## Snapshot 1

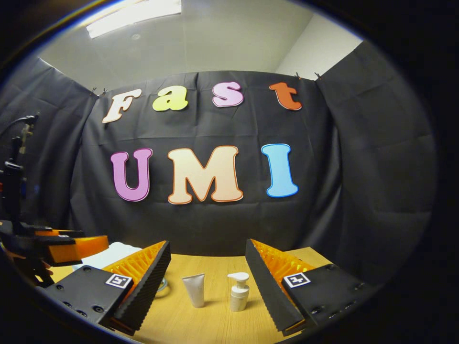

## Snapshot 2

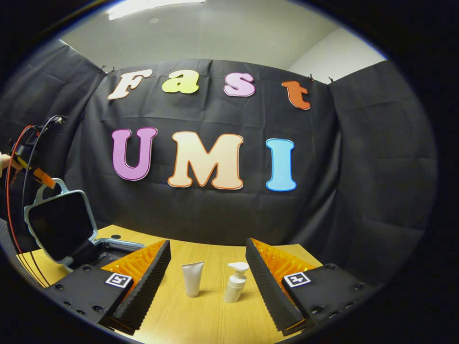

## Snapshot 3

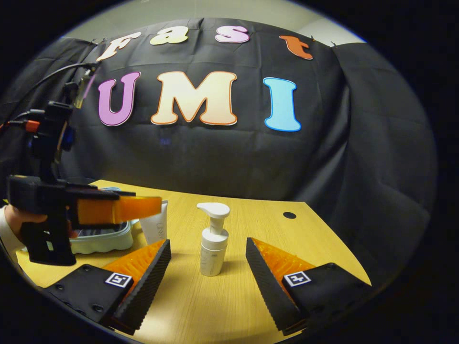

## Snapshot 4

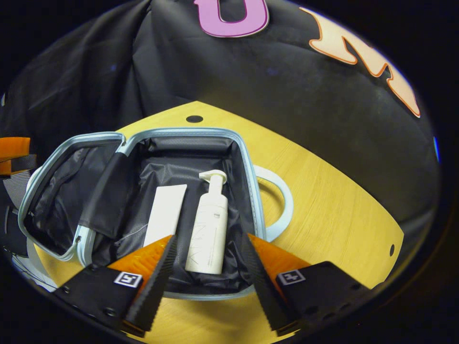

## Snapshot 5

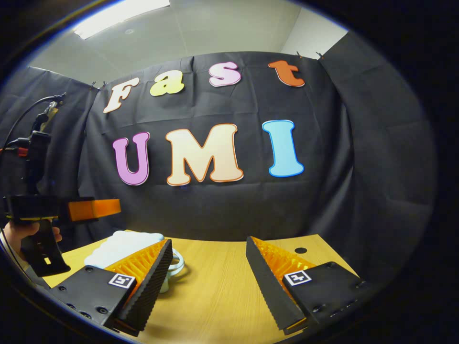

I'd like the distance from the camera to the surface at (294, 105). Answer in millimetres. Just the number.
759
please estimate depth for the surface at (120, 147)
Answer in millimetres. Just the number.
729
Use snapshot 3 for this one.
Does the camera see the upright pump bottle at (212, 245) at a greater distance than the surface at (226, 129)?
no
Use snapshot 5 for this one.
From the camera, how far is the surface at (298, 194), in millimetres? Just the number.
659
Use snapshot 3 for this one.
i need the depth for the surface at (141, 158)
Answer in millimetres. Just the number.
621
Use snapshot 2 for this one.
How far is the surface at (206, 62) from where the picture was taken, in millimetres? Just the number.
946
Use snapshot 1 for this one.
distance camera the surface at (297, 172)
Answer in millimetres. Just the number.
776
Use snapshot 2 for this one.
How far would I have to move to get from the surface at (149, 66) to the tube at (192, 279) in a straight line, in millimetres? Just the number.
1568
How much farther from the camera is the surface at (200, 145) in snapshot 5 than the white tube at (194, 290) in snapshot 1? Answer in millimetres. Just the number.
478
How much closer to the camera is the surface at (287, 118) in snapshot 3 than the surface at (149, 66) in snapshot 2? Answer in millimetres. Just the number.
261
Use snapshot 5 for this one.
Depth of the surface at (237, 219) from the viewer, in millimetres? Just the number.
677
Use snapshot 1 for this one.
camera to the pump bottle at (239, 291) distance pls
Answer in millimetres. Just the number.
252
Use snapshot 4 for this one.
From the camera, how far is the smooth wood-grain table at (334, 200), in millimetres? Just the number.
302
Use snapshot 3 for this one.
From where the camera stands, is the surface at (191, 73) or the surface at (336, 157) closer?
surface at (191, 73)
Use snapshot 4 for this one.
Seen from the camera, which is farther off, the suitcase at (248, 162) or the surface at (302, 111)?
surface at (302, 111)
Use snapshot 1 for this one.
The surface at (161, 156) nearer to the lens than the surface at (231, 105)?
yes
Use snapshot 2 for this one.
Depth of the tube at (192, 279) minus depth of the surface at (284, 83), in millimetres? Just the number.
-705
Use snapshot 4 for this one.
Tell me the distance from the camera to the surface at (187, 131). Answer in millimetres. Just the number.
286
